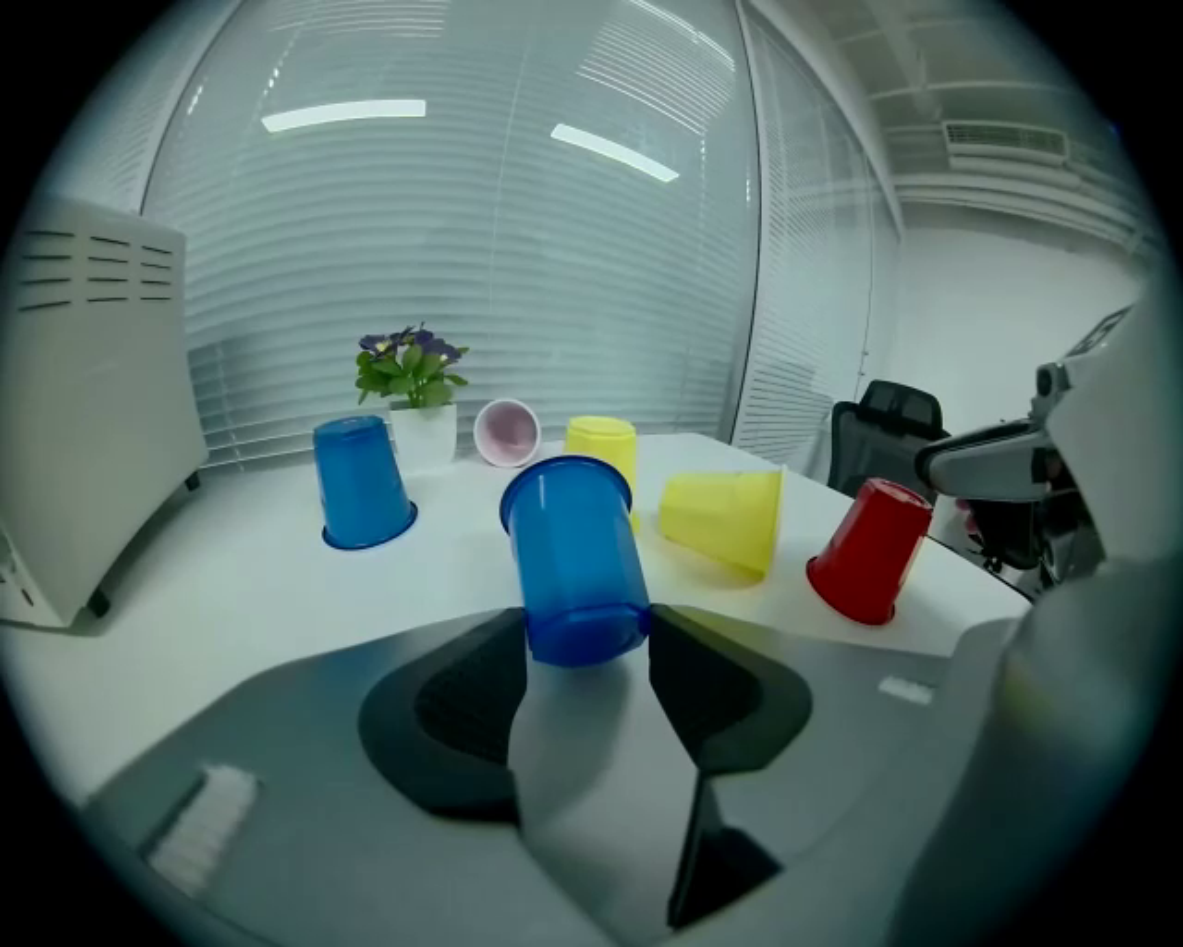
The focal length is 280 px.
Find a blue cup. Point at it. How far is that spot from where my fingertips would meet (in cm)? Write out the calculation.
Where the fingertips would meet: pixel (612, 598), depth: about 11.0 cm
Blue cup: pixel (573, 555), depth: about 10.0 cm
Ahead = object depth - fingertip depth = 10.0 - 11.0 = -1.0 cm
Right of the fingertips: about -1.5 cm
Down from the fingertips: about -2.2 cm
Distance = sqrt(ahead^2 + right^2 + down^2) = sqrt((-1.0)^2 + (-1.5)^2 + (-2.2)^2) = 2.8 cm
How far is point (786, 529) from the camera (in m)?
0.22
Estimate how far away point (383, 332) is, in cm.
26.9
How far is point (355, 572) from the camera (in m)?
0.13
